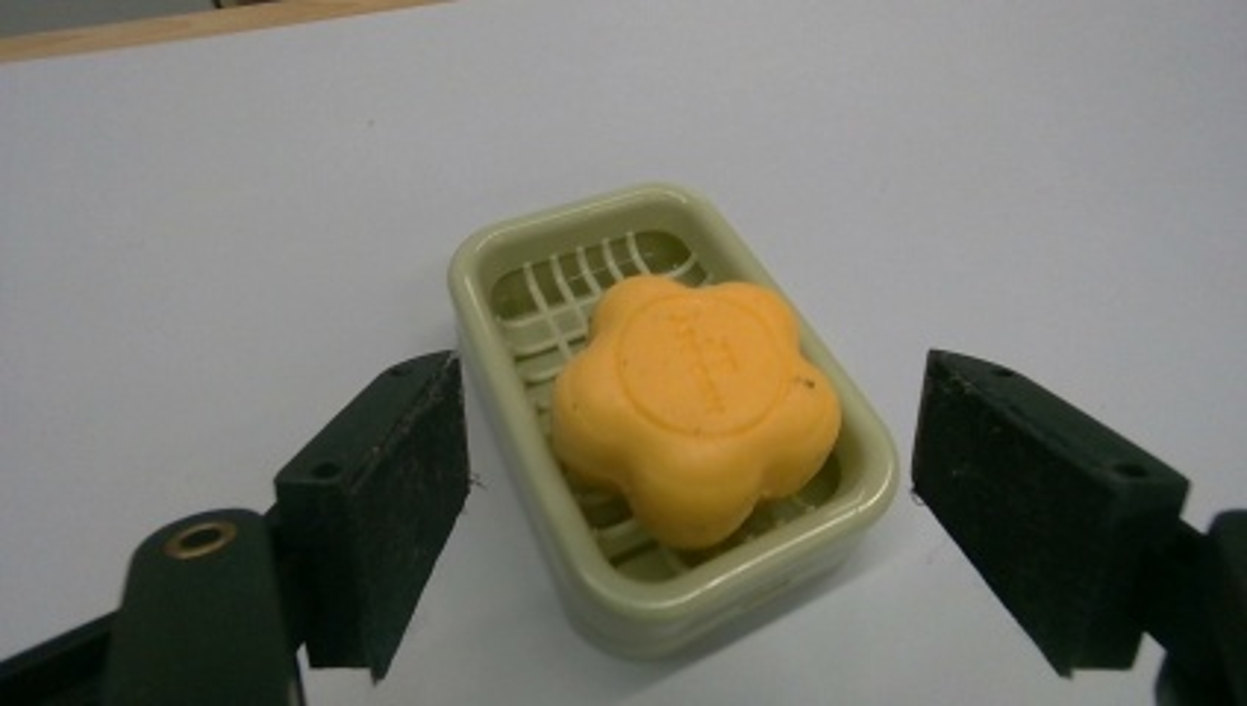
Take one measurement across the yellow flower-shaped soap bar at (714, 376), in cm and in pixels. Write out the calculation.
Actual span ≈ 5.9 cm
Edge pixels: (626, 497), (775, 296)
Apparent span = √((775 - 626)² + (497 - 296)²) = 250 px
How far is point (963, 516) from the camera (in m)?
0.08
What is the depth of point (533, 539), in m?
0.17
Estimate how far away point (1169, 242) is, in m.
0.25
